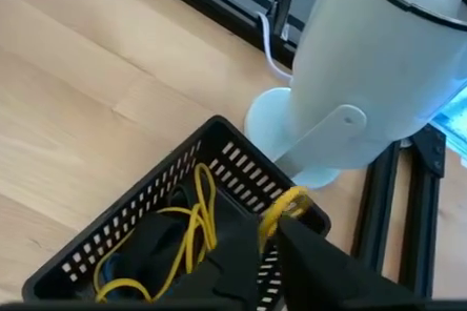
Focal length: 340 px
Question: In the camera image, if the gripper moves a little to the right, is it moving toward or away from the white cup near (382,79)?
Answer: Toward.

Question: If the white cup near (382,79) had to be moved to sit on the centre marker, should it go left or right?
Answer: Left.

Question: Which way, left or right, should the robot turn its wrist to bring the small black basket near (119,250) to the middle of the picture?
Answer: Left.

